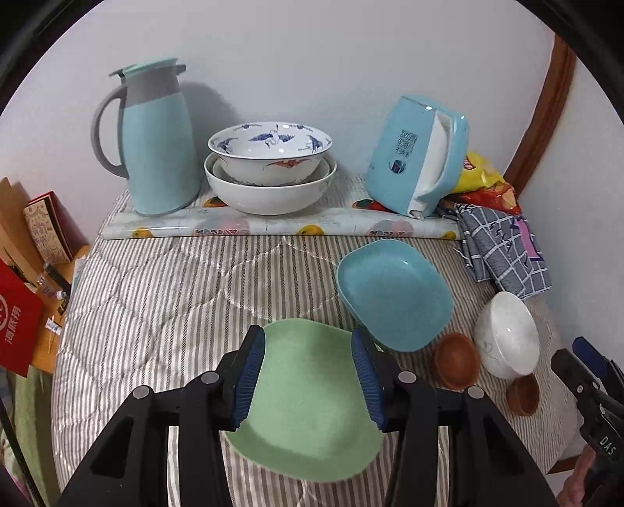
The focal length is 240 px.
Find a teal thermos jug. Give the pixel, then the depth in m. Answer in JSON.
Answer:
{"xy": [156, 137], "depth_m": 0.236}

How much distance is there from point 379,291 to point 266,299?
139 mm

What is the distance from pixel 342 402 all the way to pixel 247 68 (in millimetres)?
488

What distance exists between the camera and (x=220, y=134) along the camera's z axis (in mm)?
314

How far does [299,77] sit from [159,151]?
25.7 centimetres

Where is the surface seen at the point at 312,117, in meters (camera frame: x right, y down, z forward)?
(0.008, -0.281, 0.374)

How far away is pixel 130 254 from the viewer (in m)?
0.277

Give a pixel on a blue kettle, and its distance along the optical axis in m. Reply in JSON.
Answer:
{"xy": [417, 160], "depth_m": 0.311}

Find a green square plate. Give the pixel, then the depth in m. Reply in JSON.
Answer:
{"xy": [308, 402], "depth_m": 0.206}

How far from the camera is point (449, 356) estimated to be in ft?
0.793

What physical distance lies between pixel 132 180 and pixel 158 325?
0.720 ft

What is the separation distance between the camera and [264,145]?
14.76 inches

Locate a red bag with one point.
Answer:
[18,324]

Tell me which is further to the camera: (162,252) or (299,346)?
(162,252)

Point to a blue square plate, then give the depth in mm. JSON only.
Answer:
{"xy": [394, 295], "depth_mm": 291}

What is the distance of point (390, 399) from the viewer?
6.9 cm

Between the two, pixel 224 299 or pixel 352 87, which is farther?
pixel 352 87

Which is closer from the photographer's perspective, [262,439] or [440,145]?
[262,439]

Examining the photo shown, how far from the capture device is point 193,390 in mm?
67

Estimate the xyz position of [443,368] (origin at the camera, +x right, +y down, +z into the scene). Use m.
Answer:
(0.161, 0.116, 0.235)

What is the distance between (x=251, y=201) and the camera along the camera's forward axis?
281 mm

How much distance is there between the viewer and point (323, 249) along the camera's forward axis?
327 mm
